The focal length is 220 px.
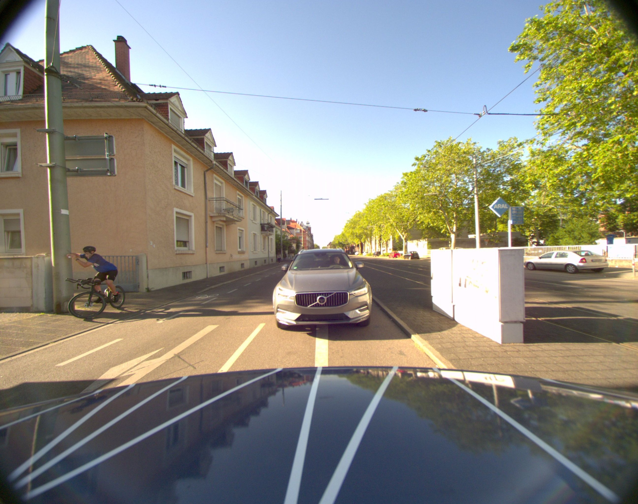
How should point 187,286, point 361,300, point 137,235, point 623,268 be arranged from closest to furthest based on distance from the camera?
point 361,300 < point 137,235 < point 187,286 < point 623,268

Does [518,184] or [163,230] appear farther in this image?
[518,184]

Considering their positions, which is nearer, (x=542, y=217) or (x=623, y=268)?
(x=623, y=268)

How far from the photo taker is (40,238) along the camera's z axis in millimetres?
9231

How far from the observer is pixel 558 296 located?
273 inches

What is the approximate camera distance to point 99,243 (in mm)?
9247

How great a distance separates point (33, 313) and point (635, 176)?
94.7 feet

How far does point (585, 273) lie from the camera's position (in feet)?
45.5

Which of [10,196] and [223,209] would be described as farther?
[223,209]

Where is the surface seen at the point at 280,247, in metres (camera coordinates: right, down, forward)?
(-6.79, -1.18, 38.22)

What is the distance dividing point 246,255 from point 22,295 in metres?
15.7

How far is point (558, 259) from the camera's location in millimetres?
14494

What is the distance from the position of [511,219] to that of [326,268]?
85.9ft

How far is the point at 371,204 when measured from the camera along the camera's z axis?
58234mm

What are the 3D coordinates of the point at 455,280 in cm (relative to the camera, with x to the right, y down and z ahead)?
(256, 48, 423)

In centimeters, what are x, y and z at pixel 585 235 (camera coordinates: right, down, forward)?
(2378, -172, 2010)

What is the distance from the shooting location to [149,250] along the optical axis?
31.0 ft

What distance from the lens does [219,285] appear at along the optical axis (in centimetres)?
1192

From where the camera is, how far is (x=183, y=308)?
7396 mm

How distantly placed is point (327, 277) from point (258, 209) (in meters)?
22.6

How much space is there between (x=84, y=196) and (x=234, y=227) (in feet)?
31.7

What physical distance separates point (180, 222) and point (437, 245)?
43.8 meters

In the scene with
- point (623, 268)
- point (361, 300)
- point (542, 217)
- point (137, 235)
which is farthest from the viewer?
point (542, 217)
